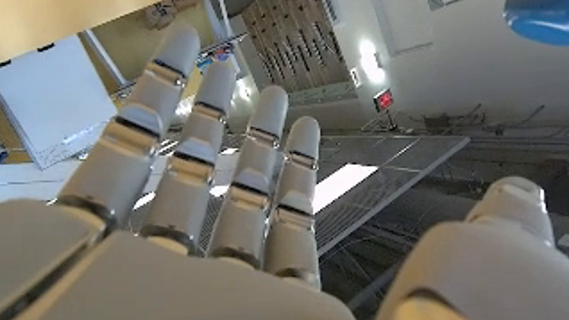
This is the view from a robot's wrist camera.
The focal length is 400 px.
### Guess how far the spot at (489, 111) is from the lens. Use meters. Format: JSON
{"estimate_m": 5.11}

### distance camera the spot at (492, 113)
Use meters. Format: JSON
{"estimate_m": 5.10}

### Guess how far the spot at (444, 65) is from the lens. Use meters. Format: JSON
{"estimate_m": 5.34}

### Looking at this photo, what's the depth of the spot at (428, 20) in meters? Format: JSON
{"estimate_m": 5.26}

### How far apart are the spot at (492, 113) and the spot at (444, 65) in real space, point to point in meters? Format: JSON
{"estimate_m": 0.87}

